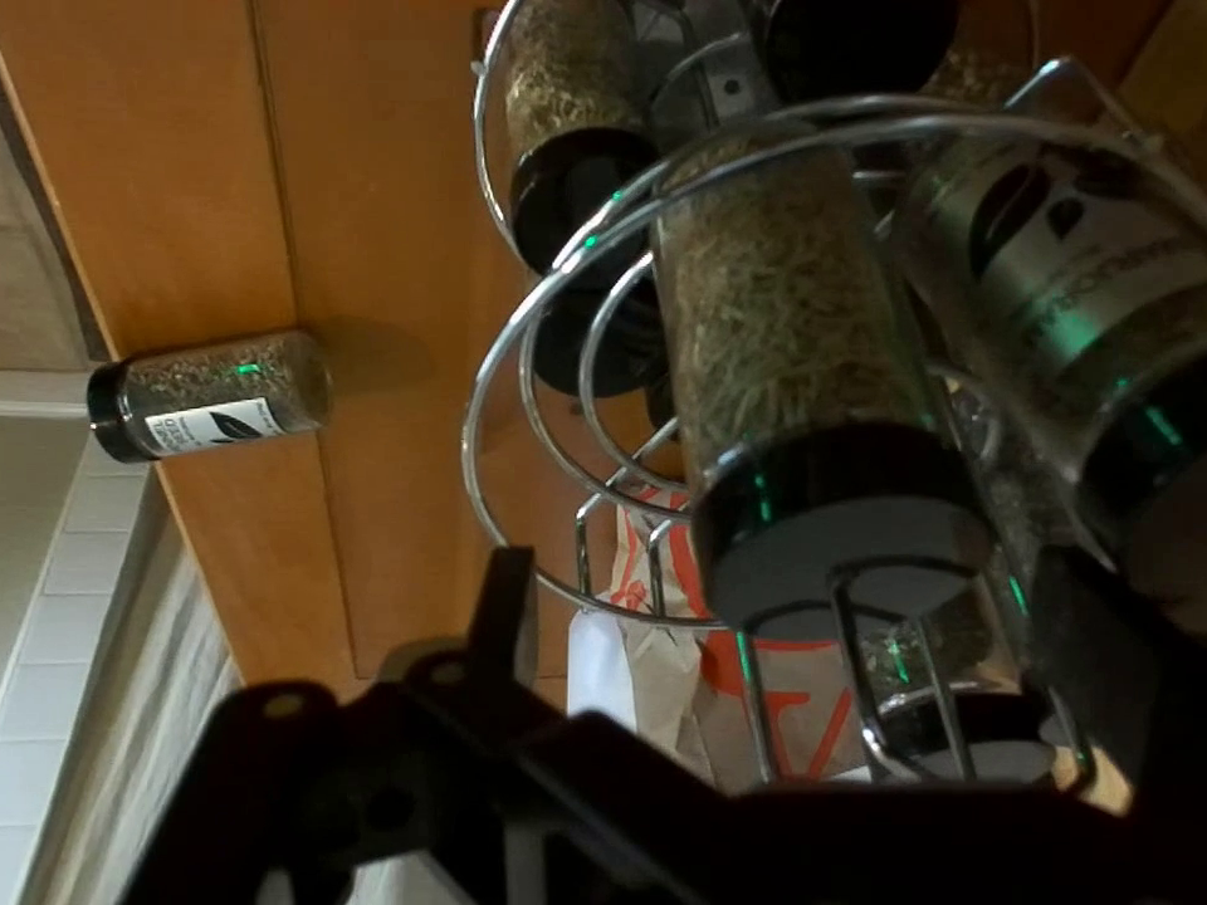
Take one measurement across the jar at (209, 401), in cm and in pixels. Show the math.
True span ≈ 4.4 cm
Edges: (199, 345), (218, 445)
Span in the image = √((218 − 199)² + (445 − 345)²) = 102 px
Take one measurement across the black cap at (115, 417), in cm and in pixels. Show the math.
True span ≈ 4.2 cm
Edges: (99, 367), (129, 461)
Span in the image = √((129 − 99)² + (461 − 367)²) = 99 px
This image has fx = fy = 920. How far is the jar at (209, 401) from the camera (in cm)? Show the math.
Distance = focal length × true span ÷ span in the image = 920 × 4.4 ÷ 102 = 39.7 cm
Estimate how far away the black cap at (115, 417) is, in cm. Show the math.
Distance = focal length × true span ÷ span in the image = 920 × 4.2 ÷ 99 = 39.0 cm
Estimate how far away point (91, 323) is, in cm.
159.1
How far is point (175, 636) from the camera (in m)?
1.249
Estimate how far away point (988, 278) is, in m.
0.173
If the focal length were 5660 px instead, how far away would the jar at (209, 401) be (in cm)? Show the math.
Distance = focal length × true span ÷ span in the image = 5660 × 4.4 ÷ 102 = 244.2 cm
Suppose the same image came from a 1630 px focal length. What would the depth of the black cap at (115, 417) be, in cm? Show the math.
Distance = focal length × true span ÷ span in the image = 1630 × 4.2 ÷ 99 = 69.2 cm
